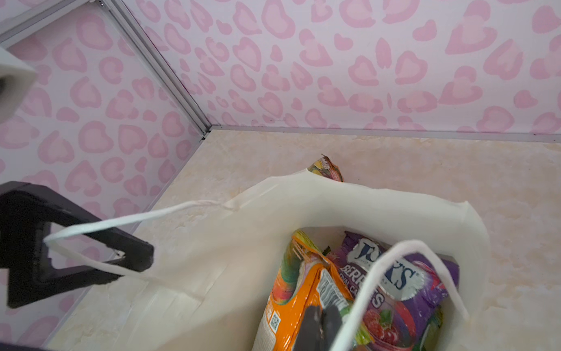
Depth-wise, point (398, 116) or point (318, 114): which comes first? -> Point (398, 116).
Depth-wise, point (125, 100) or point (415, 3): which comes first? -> Point (415, 3).
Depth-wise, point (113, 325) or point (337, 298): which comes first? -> Point (337, 298).
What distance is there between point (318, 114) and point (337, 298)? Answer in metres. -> 0.516 meters.
